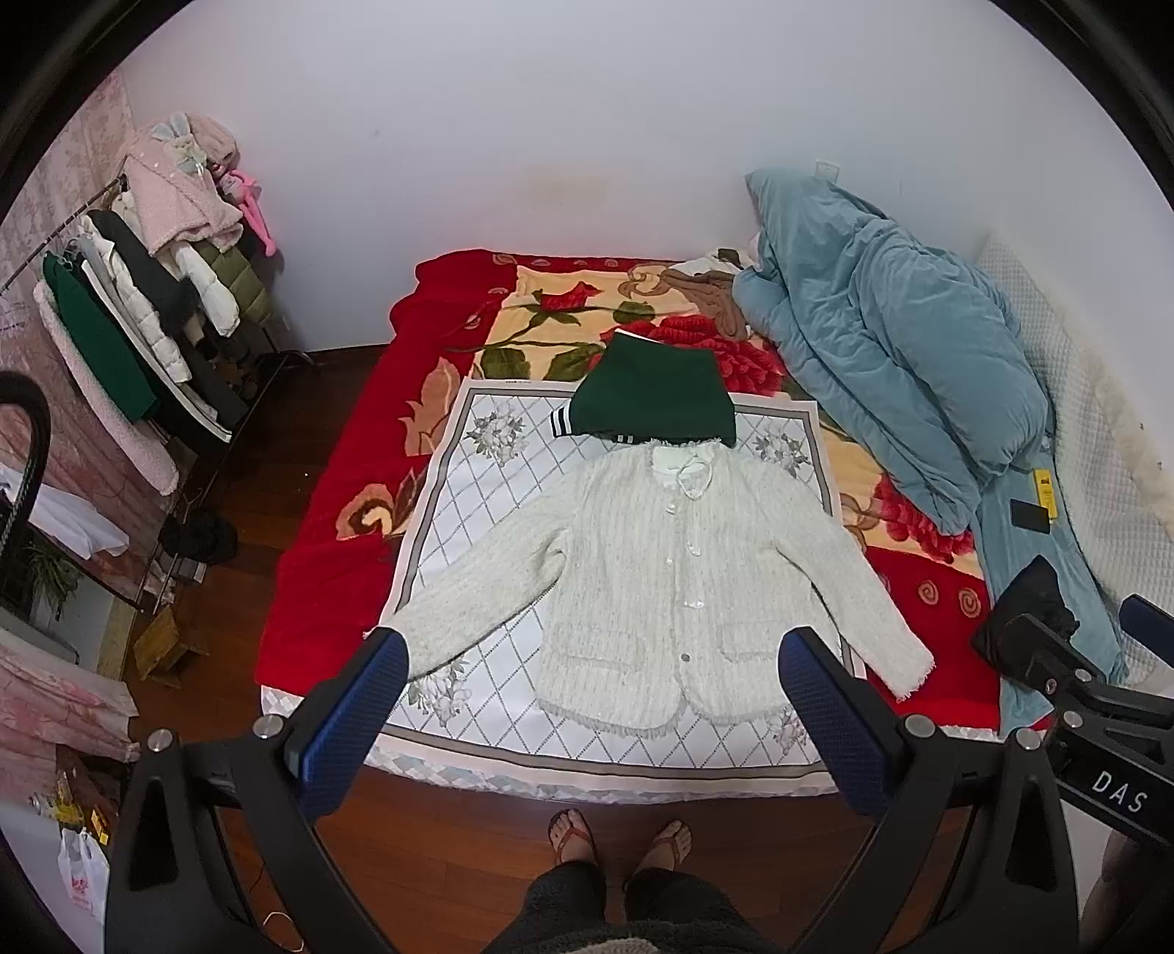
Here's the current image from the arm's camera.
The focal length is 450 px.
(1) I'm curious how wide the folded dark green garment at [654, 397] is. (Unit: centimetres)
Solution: Best guess: 28.4 centimetres.
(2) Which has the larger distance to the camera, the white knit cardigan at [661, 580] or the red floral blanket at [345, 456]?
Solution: The red floral blanket, by depth.
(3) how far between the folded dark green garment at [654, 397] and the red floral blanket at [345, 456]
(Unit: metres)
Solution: roughly 0.629 metres
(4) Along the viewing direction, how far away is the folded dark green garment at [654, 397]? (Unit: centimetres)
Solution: Somewhere near 81.6 centimetres.
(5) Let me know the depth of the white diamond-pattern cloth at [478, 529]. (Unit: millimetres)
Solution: Looks like 735 millimetres.
